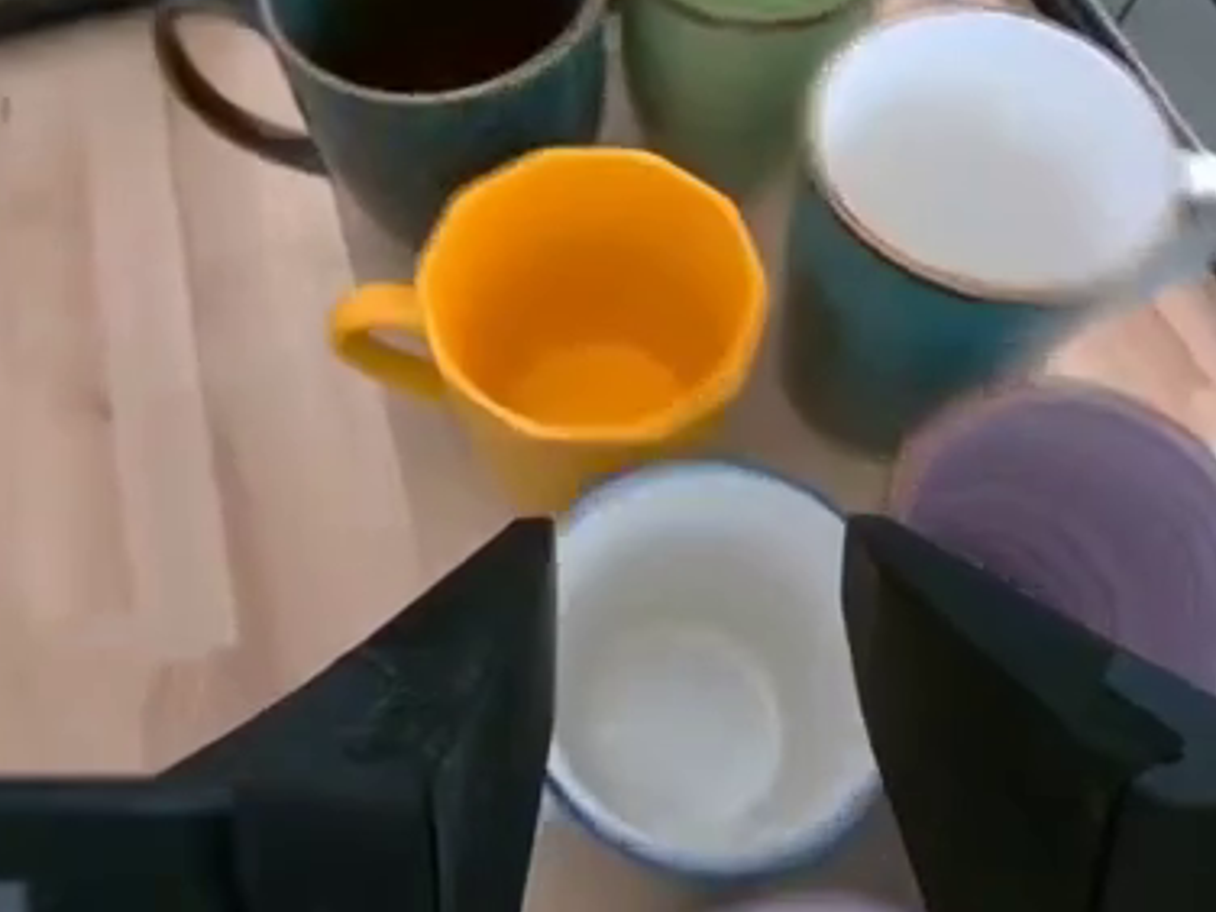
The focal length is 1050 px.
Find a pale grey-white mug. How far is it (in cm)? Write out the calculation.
Location: (687, 661)
Edges: (713, 464), (713, 878)
Span in pixels = 878 - 464 = 414 px
Real span: about 8.4 cm
Distance from the camera = focal length * real span / span in pixels = 1050 * 8.4 / 414 = 21.3 cm
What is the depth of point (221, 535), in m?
0.490
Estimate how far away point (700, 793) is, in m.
0.213
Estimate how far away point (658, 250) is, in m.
0.312
